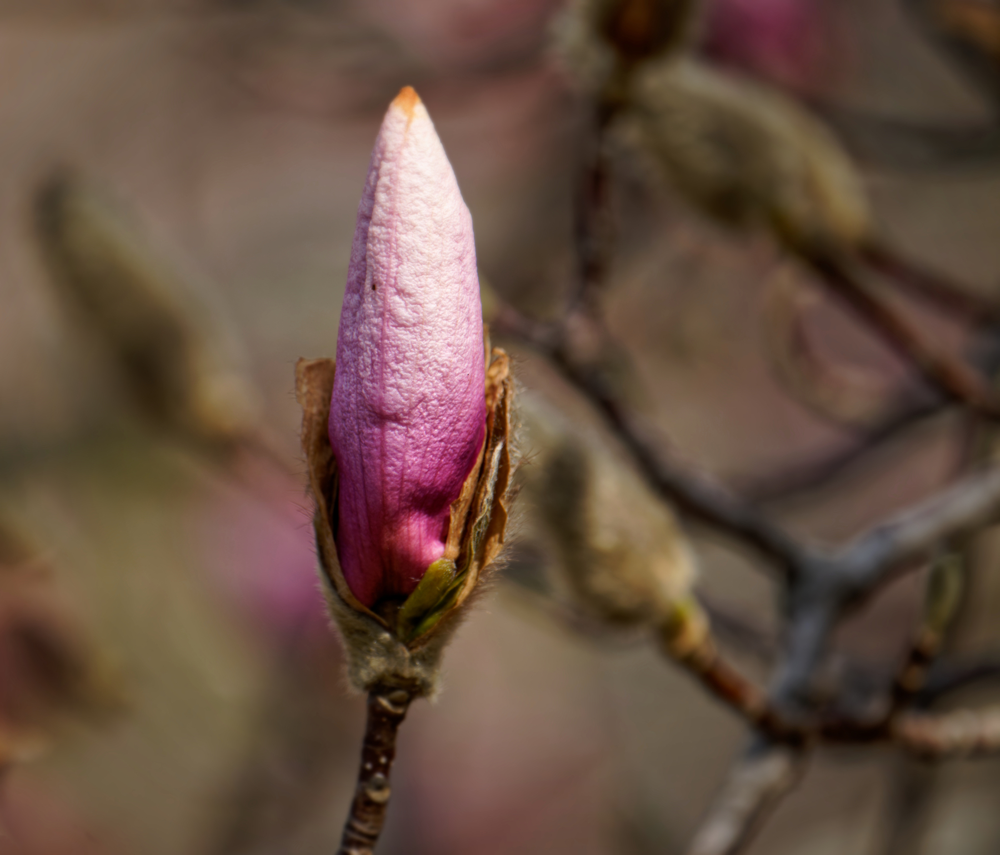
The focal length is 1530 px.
Which one is deeper in the image, the point at column 357, row 344 or the point at column 546, row 476?

point at column 546, row 476

The tan dried husk seen at column 460, row 544 is how far from the camera? Use cm. No need to be exact. Just the number.

14

Can you tell how far the point at column 440, row 446 is from the camera? Use cm. No need to be exact. Just the number.

13

Camera distance of the green sepal seen at column 429, row 600? Use cm. No need to be exact. Just the number.

14

Work out how far the point at column 357, row 344 is from the point at column 438, row 544. Use cm. No need to be exact. Just the number.

2

From where this photo was taken, how far away is the point at column 438, row 544? Use cm. No need to be exact. Just the number.

14

